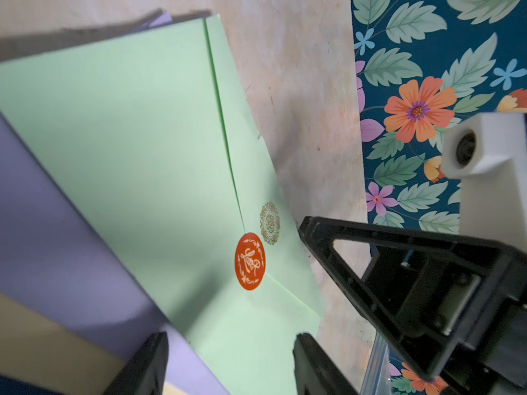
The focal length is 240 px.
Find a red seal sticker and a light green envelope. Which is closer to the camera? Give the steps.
Red seal sticker: at (249, 261), depth ≈ 14.8 cm
Light green envelope: at (126, 162), depth ≈ 9.0 cm
Comparison: 9.0 < 14.8
Answer: light green envelope
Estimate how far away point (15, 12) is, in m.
0.069
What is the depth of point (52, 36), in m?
0.075
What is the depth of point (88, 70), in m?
0.080
